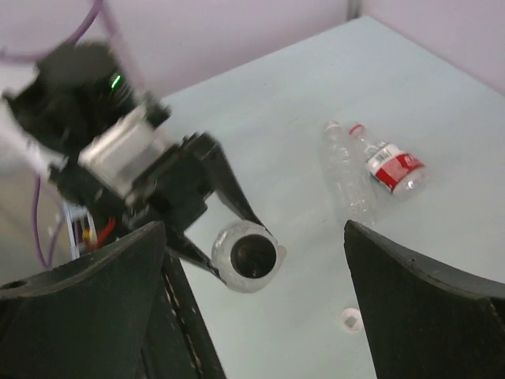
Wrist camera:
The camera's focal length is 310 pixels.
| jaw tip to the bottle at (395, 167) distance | 0.409 metres |
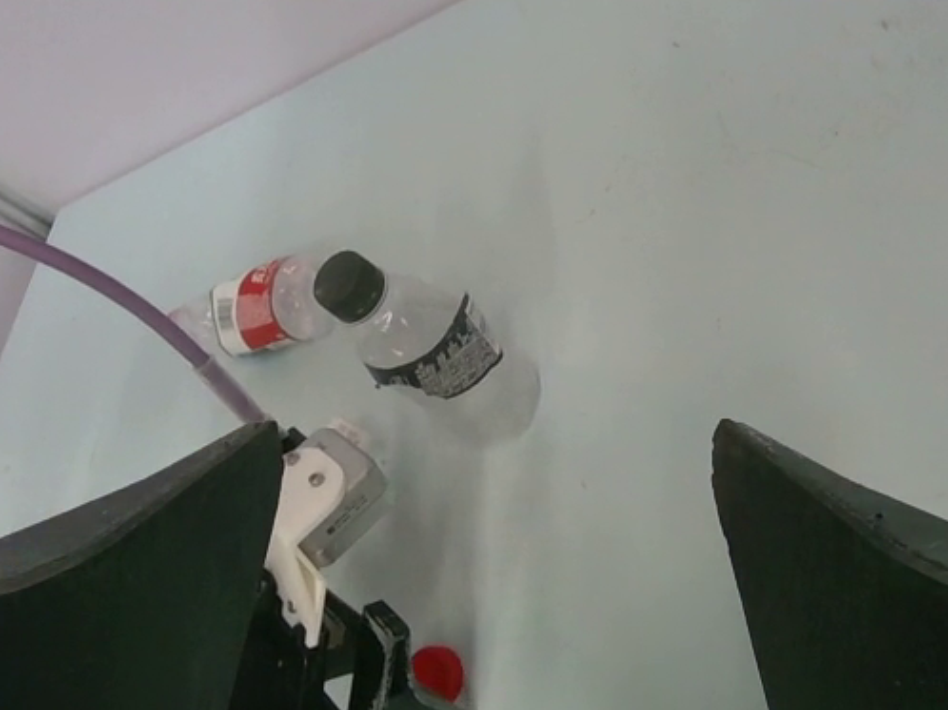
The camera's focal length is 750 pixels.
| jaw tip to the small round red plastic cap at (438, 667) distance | 0.287 metres |
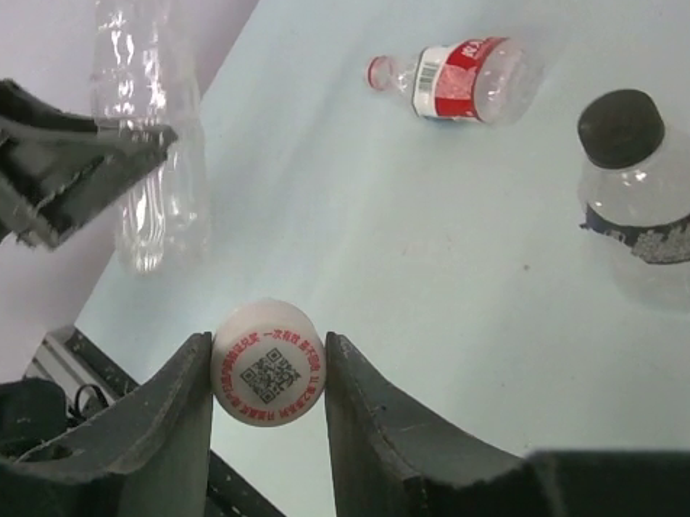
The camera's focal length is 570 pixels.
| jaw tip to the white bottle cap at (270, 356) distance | 0.019 metres |
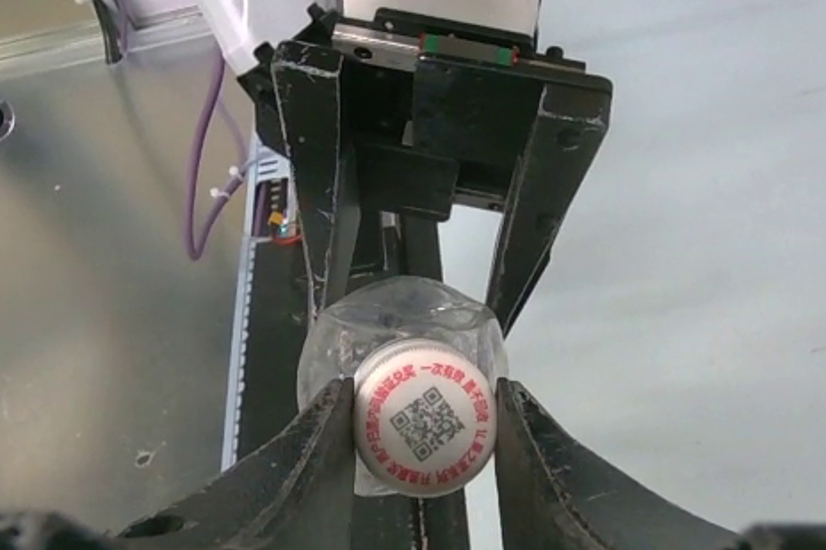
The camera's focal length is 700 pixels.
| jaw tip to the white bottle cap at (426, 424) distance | 0.019 metres |
